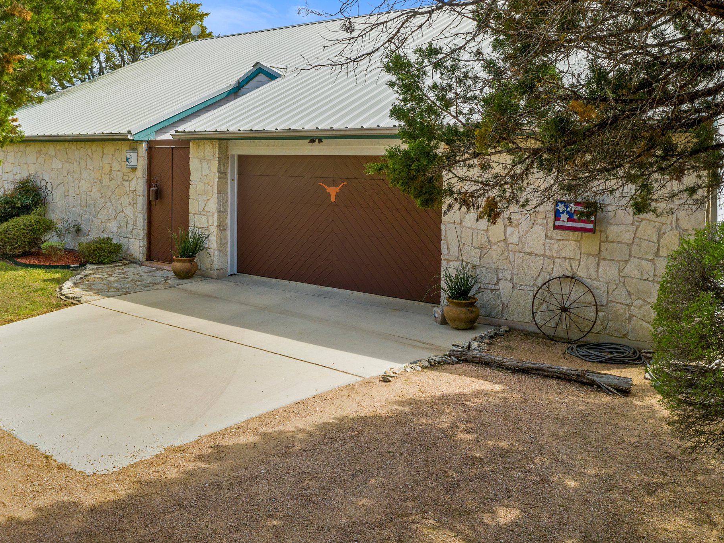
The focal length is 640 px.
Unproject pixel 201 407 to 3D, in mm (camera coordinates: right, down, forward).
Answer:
(-1509, 1278, 6063)

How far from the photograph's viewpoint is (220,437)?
537 cm

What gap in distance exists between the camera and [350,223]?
10.9 metres

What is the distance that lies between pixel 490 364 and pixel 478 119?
3198mm

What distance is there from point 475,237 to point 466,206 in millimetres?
3770

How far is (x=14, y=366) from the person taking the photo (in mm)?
7271

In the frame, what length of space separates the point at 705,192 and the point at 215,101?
1090cm

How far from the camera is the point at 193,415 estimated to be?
5.86 meters

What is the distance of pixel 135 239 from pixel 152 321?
5393 millimetres

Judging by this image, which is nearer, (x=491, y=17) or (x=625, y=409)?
(x=491, y=17)

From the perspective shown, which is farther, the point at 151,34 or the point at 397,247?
the point at 151,34

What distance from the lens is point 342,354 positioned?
766cm

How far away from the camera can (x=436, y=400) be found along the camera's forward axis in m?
6.19

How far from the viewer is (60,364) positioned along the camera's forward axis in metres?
7.32

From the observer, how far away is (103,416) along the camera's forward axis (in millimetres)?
5845

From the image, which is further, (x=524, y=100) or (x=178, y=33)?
(x=178, y=33)

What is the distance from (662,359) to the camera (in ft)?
13.4

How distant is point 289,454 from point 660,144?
11.7ft

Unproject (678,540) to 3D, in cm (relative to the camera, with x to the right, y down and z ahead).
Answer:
(182, 154, 369)

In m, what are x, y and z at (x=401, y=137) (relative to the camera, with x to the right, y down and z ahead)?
(0.32, -1.08, 5.21)

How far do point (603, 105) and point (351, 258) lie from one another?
6.93m

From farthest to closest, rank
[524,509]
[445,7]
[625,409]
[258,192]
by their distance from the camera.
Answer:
1. [258,192]
2. [625,409]
3. [445,7]
4. [524,509]

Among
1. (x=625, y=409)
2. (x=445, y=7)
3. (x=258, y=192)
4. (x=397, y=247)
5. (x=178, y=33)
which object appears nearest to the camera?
(x=445, y=7)
